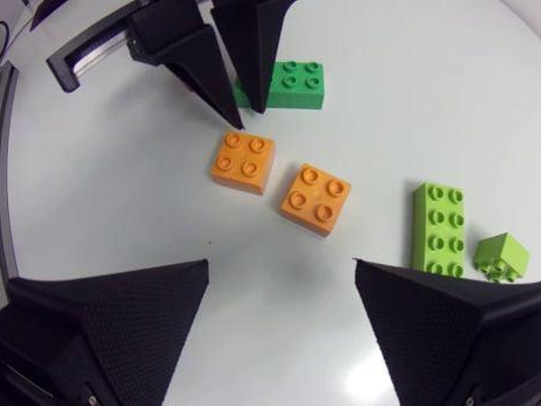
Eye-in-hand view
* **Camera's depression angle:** 74 degrees
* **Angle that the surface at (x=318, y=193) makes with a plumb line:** 87 degrees
